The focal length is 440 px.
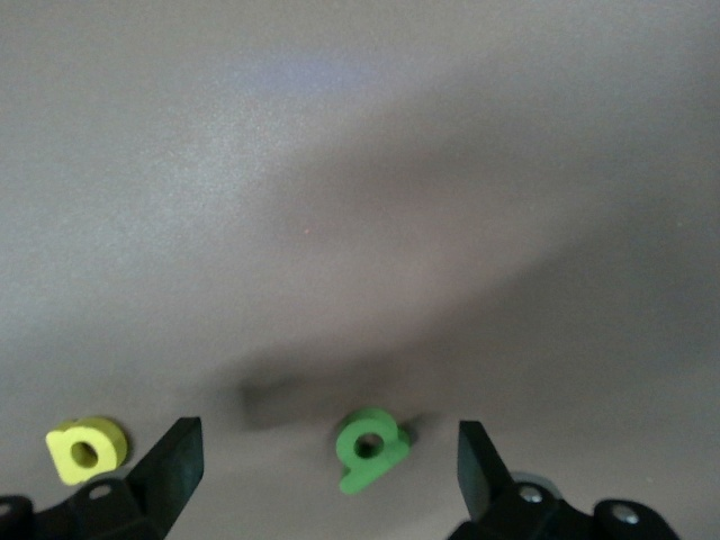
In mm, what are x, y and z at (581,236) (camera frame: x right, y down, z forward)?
(74, -12, 147)

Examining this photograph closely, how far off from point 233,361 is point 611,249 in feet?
0.459

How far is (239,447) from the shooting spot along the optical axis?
170 millimetres

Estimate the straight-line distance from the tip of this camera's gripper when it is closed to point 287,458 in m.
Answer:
0.024

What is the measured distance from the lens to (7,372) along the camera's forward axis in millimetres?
165

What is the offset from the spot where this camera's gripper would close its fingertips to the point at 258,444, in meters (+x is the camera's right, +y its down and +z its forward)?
(-0.030, 0.008, 0.005)

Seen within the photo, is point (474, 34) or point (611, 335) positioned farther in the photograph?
point (611, 335)

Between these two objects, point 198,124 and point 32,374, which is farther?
point 32,374

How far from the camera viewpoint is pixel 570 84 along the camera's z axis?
5.38 inches

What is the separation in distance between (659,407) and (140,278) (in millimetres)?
197

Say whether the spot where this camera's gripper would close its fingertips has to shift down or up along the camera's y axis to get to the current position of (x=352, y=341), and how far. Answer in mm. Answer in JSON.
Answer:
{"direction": "up", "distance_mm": 34}

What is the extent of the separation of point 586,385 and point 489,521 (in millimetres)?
87

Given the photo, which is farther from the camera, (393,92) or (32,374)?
(32,374)

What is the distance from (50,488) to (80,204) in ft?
0.392

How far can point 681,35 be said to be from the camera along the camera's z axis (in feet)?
0.435

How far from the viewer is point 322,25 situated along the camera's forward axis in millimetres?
135

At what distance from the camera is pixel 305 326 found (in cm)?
15.8

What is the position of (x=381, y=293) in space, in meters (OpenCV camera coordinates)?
(0.007, 0.007, 0.154)

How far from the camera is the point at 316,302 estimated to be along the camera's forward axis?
0.155 metres

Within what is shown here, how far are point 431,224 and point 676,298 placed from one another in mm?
90

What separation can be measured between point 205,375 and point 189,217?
5.9cm

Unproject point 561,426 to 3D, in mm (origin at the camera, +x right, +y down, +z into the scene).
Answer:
(75, 59, 164)

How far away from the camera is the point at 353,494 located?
173mm

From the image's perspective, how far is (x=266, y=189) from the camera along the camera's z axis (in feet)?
0.482

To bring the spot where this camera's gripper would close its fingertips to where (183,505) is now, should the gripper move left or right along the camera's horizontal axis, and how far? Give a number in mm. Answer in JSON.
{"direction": "left", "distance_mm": 45}
